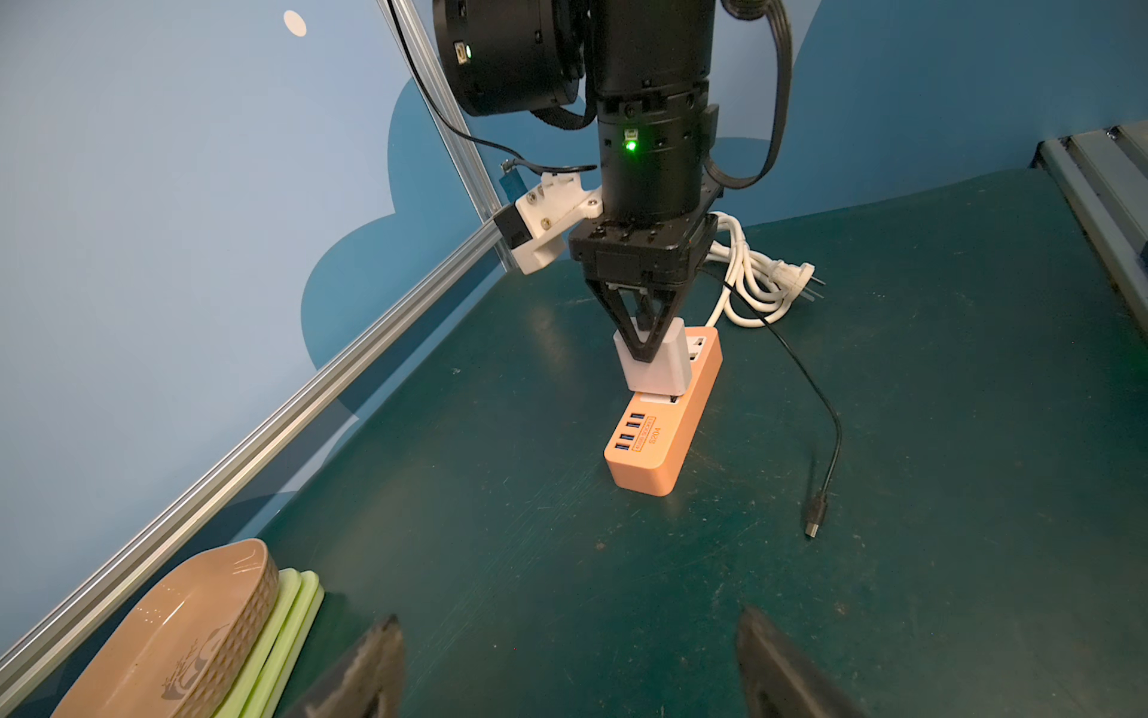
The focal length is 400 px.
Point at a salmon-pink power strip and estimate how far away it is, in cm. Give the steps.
Position in the image: (653, 453)
Endpoints: (634, 394), (700, 420)
Size in the image = √((700 - 634)² + (420 - 394)²) = 71 px
Real size ≈ 5.4 cm
Depth = focal length · real size / size in the image = 400 · 5.4 / 71 = 30.4 cm
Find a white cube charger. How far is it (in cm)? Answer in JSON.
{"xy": [662, 372], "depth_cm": 30.6}
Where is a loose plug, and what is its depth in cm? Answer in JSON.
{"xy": [814, 519], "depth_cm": 24.0}
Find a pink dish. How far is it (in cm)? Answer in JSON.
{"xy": [186, 620], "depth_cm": 32.4}
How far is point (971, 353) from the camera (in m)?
0.280
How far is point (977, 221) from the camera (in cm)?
36.8
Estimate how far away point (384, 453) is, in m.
0.463
